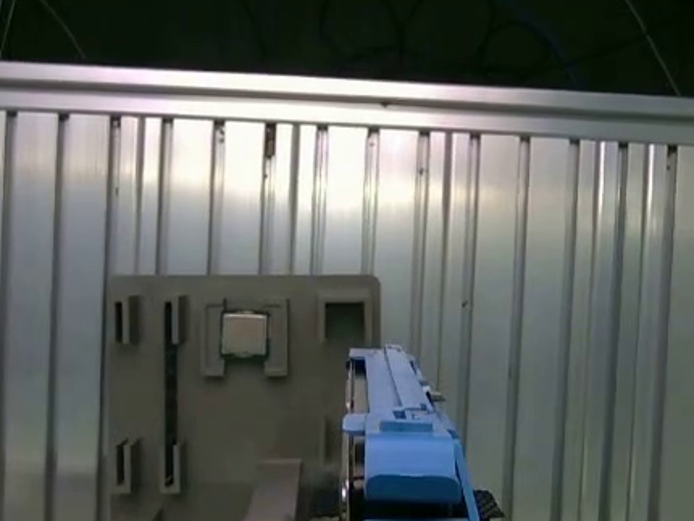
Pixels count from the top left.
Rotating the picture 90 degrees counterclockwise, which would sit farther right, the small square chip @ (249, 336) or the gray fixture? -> The gray fixture
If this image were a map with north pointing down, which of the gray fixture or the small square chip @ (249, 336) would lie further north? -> The gray fixture
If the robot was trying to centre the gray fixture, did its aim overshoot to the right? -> Yes
